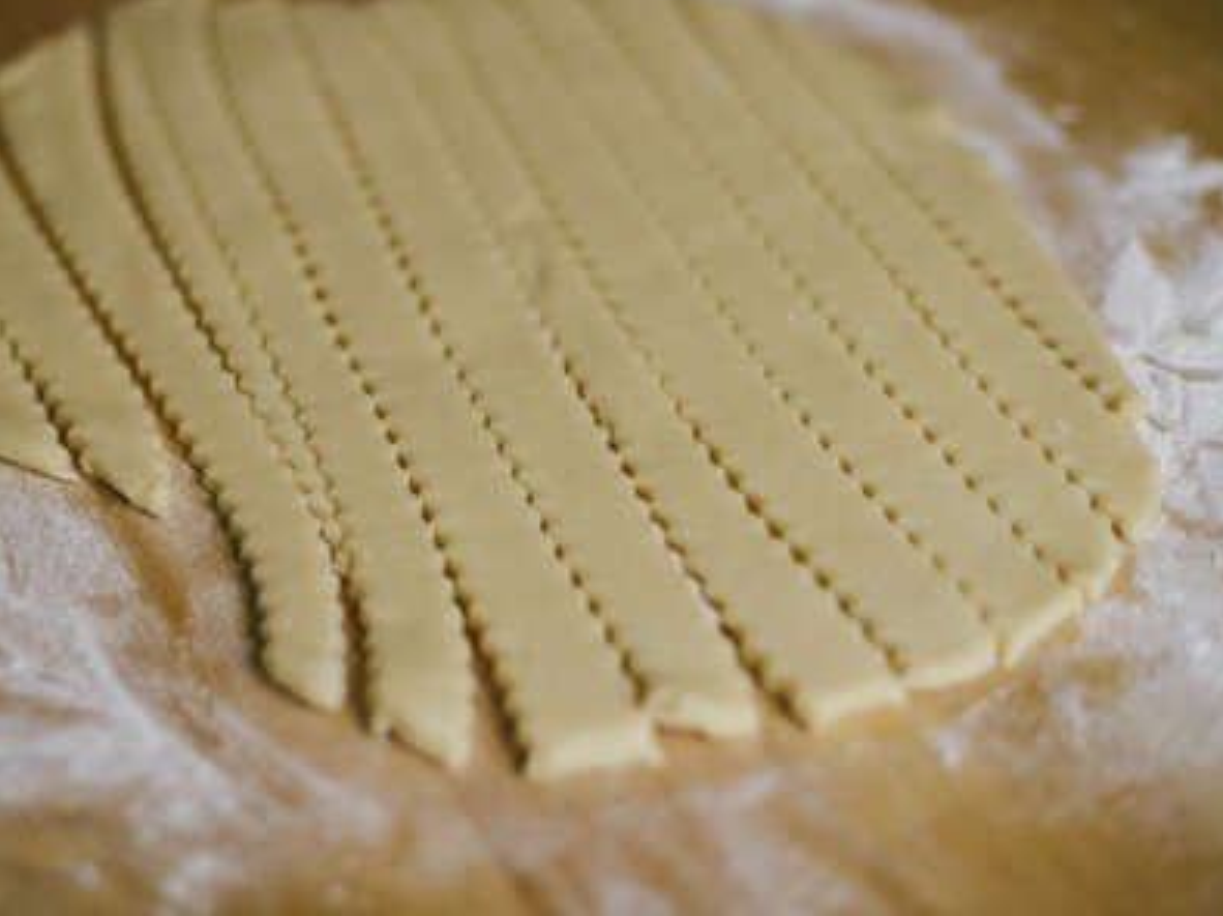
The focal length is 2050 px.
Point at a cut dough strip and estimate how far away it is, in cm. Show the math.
Position in the image: (436, 420)
Edge pixels: (231, 4), (603, 762)
Apparent size = √((603 - 231)² + (762 - 4)²) = 844 px
Real size ≈ 19.5 cm
Depth = focal length · real size / apparent size = 2050 · 19.5 / 844 = 47.4 cm
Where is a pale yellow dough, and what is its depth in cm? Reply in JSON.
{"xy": [526, 346], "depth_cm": 49.4}
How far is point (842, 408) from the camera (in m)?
0.479
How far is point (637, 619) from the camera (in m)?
0.444
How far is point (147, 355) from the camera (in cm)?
49.7
